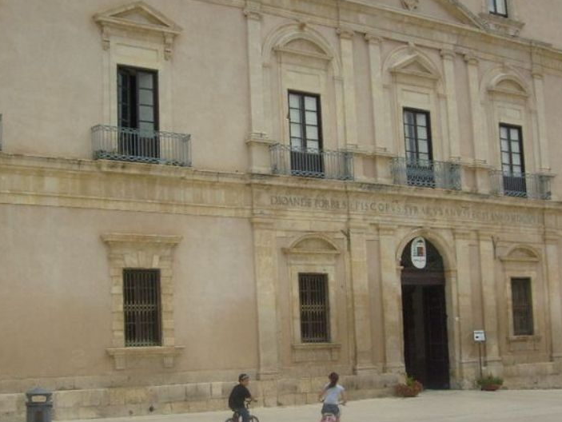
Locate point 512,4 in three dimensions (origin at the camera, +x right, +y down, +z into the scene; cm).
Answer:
(706, -631, 3048)

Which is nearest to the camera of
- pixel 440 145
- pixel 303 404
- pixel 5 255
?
pixel 5 255

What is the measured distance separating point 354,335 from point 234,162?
5.28 m

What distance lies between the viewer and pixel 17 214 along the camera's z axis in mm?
19838

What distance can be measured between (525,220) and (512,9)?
6.61 m

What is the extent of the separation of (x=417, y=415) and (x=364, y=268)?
5494mm

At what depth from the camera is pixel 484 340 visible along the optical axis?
27.1 metres

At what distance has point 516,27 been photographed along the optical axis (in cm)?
3034

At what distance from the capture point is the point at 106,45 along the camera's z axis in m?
21.6

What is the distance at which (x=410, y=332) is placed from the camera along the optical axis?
2796 cm

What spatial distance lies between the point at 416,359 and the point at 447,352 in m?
1.12

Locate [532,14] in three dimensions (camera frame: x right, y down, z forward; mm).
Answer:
(7803, -6099, 31007)

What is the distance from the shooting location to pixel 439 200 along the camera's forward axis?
87.7 feet

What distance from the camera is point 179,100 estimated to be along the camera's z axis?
886 inches

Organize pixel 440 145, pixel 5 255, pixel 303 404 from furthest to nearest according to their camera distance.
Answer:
pixel 440 145
pixel 303 404
pixel 5 255

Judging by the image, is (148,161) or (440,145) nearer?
(148,161)

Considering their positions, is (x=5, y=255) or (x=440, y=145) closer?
(x=5, y=255)

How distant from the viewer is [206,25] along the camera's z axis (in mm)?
23292

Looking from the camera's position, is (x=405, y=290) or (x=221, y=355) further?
(x=405, y=290)

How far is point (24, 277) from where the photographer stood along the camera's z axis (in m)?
19.8

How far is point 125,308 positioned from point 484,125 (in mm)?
12743

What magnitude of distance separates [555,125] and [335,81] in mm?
8902

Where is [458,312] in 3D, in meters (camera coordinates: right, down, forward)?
(4.79, 2.75, 26.76)
